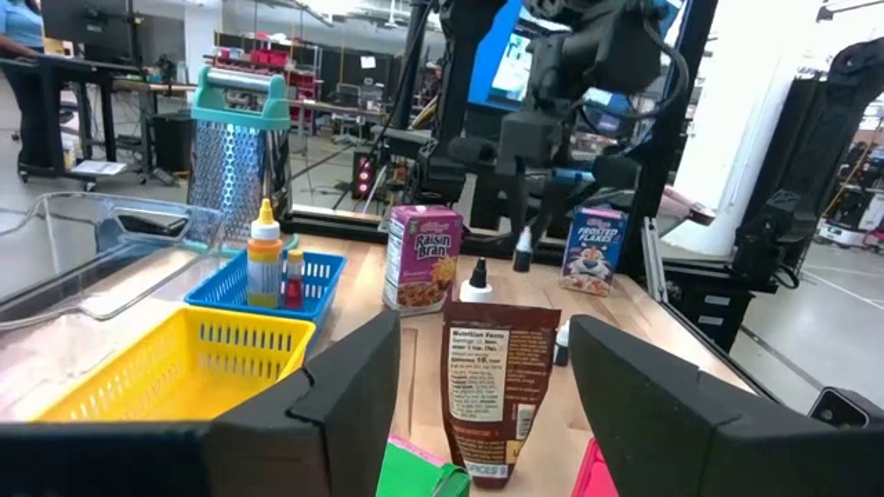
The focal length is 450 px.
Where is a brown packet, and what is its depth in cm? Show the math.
Location: (499, 337)
Endpoints: (441, 391), (542, 400)
Size in pixels = sqrt((542 - 441)**2 + (400 - 391)**2) = 101 px
Actual size ~ 6.8 cm
Depth = focal length * actual size / size in pixels = 450 * 6.8 / 101 = 30.3 cm
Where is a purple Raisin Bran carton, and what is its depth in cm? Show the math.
Location: (424, 225)
Endpoints: (418, 312), (427, 206)
Size in pixels = sqrt((427 - 418)**2 + (312 - 206)**2) = 106 px
Actual size ~ 13.6 cm
Depth = focal length * actual size / size in pixels = 450 * 13.6 / 106 = 57.7 cm
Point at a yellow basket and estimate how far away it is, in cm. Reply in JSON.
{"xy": [216, 354], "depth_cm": 36.2}
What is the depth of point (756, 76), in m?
2.750
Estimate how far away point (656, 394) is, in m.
0.070
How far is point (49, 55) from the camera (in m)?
2.936
